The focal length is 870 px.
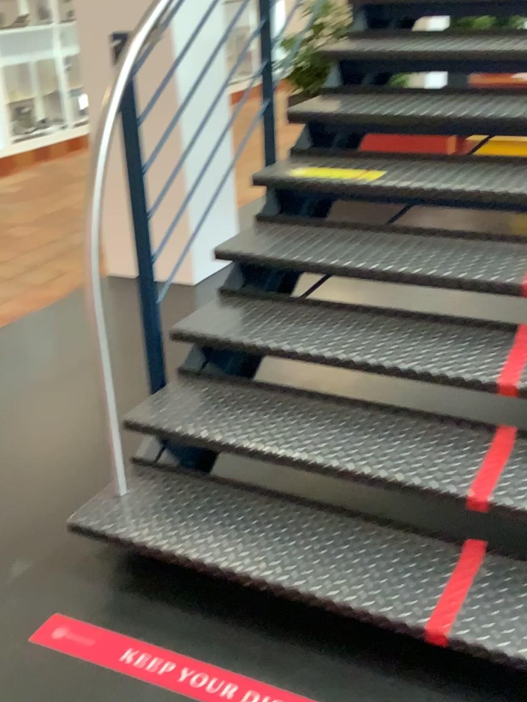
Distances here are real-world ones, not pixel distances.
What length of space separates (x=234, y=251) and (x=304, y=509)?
0.92 meters

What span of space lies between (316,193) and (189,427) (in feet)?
3.35

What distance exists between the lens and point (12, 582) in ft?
7.61

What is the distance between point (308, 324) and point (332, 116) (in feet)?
3.15

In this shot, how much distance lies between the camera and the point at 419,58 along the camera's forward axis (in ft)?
10.6

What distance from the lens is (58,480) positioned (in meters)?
2.82

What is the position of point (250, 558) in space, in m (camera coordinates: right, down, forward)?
(-0.03, 0.51, 2.12)

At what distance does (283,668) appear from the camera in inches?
78.1

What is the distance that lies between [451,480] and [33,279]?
3188 mm

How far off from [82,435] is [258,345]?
34.2 inches

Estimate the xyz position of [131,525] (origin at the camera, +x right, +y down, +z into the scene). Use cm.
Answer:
(-35, 47, 232)

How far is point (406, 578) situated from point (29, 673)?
3.00 feet

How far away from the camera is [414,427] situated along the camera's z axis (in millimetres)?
2381

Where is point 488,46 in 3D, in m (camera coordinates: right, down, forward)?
(0.81, -1.10, 3.18)

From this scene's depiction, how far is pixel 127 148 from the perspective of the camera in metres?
2.19

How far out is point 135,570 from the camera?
7.74 feet

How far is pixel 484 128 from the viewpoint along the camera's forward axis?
300 cm

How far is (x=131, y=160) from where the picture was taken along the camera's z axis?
2.23 m
